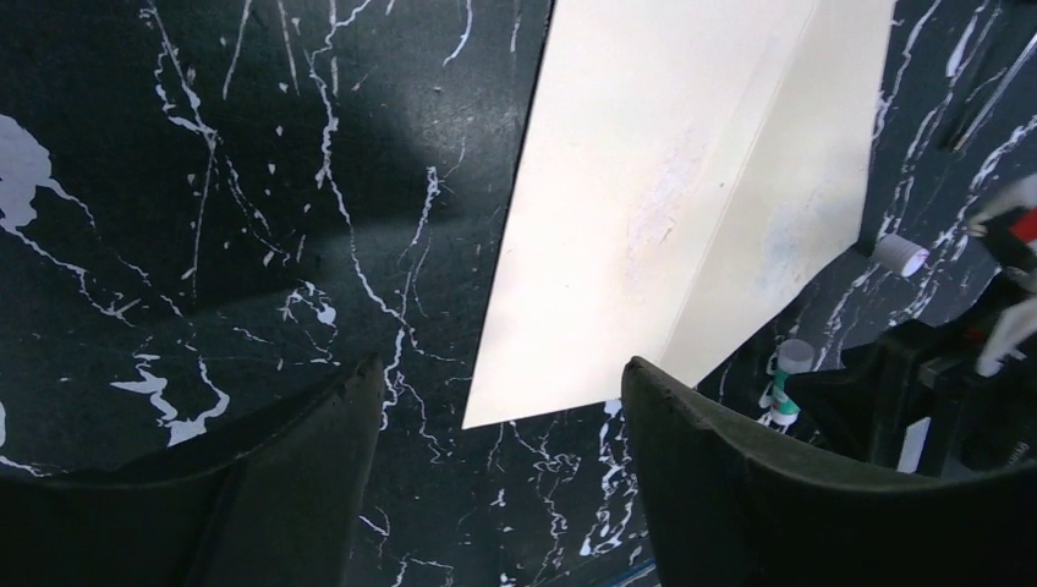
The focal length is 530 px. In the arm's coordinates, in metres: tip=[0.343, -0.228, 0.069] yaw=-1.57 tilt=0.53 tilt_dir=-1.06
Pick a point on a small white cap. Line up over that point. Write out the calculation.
Small white cap: at (898, 253)
Spot straight below the gripper: (434, 272)
Offset right in the picture ≈ 0.288 m
Offset up in the picture ≈ -0.061 m, ignoring height (the point only appears above the landing spot because of the viewpoint)
Picture right, in the arm's axes = (cos(yaw), sin(yaw)) = (cos(-1.57), sin(-1.57)) = (0.001, -1.000)
Picture up, in the arm's axes = (-sin(yaw), cos(yaw)) = (1.000, 0.001)
Move = offset right · picture right + offset up · picture up = 0.288 · (0.001, -1.000) + (-0.061) · (1.000, 0.001) = (-0.061, -0.288) m
Goal = tip + move = (0.343, -0.228) + (-0.061, -0.288) = (0.282, -0.516) m
Length of the move = √((-0.061)² + (-0.288)²) = 0.294 m
Lined up before the move (within 0.02 m)? 0.294 ≥ 0.02, so no
